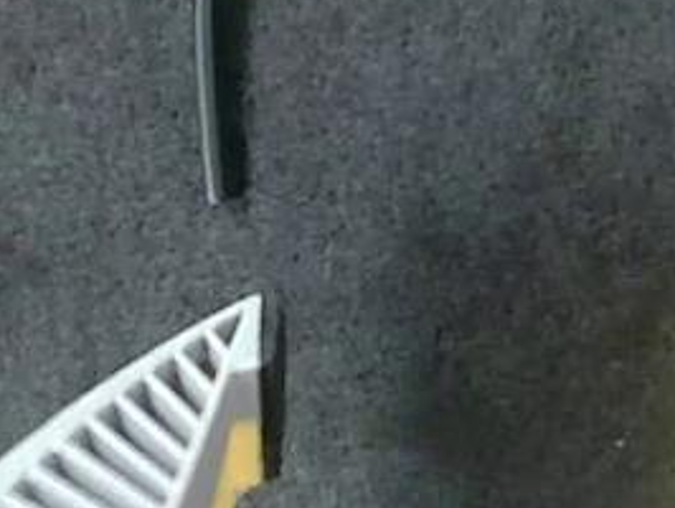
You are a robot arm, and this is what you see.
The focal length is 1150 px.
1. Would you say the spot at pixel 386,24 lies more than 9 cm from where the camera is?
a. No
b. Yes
b
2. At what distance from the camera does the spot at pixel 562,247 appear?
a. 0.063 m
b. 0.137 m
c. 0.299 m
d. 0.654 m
b
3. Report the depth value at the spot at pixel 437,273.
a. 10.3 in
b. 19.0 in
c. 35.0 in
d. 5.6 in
d
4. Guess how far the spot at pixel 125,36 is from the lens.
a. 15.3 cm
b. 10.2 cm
a
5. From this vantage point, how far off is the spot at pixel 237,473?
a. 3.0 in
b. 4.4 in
b
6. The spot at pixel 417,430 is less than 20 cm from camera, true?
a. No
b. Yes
b
